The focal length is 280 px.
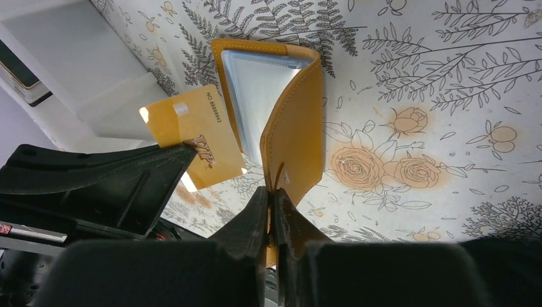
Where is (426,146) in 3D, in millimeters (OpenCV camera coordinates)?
(92, -6, 166)

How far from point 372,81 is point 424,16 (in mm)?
40

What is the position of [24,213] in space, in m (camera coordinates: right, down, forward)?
(-0.157, 0.036, 0.173)

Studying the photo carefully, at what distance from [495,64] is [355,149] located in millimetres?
92

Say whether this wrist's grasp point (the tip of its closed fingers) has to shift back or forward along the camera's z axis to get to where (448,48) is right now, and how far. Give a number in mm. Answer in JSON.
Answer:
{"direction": "back", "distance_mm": 20}

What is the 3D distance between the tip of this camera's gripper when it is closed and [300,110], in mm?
46

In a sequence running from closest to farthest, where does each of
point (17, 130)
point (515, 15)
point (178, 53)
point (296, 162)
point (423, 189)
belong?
point (515, 15) → point (296, 162) → point (423, 189) → point (178, 53) → point (17, 130)

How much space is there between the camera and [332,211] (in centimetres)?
25.4

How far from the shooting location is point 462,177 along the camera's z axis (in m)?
0.17

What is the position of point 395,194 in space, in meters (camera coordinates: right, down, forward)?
(0.089, 0.027, 0.203)

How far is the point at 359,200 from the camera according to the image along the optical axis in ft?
0.74

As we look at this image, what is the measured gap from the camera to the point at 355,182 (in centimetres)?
21.6

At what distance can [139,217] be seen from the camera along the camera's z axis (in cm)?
21.4

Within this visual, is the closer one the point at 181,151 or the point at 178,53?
the point at 181,151

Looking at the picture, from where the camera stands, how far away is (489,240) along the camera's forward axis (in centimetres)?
18.4

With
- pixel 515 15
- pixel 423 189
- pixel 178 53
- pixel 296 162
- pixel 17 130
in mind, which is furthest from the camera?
pixel 17 130

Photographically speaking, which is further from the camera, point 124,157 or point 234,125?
point 234,125

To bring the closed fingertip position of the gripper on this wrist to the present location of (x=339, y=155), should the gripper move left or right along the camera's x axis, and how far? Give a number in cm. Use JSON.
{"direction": "right", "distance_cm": 5.0}

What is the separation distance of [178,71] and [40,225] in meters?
0.15

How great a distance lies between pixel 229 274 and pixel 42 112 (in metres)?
0.35

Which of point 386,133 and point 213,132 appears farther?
point 213,132

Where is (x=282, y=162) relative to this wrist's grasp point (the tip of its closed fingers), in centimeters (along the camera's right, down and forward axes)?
(0.5, -1.5, -0.4)

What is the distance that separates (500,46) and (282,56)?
109mm

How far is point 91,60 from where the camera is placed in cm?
22.9

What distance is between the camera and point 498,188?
159 millimetres

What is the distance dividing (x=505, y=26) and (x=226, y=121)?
6.36 inches

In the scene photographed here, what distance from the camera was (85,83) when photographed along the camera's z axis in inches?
8.66
